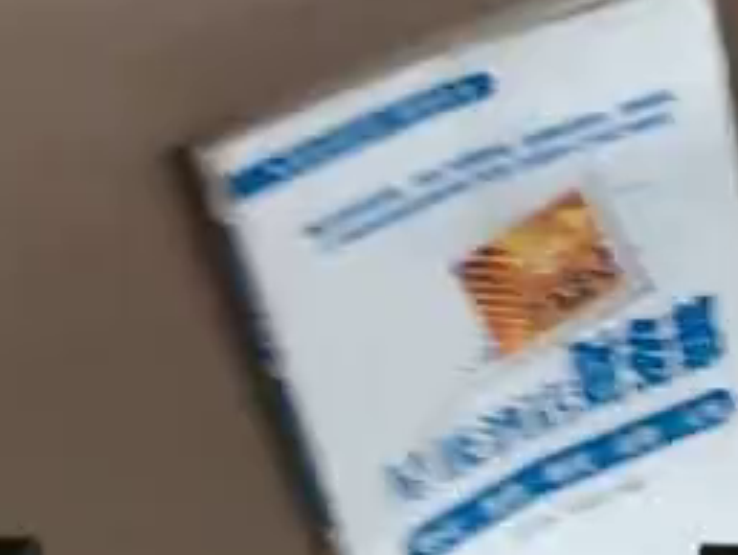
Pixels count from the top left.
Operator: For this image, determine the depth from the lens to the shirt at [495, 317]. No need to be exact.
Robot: can't see any shirt
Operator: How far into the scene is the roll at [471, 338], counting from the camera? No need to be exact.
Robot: no roll visible
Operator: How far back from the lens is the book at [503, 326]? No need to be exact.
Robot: 356 millimetres
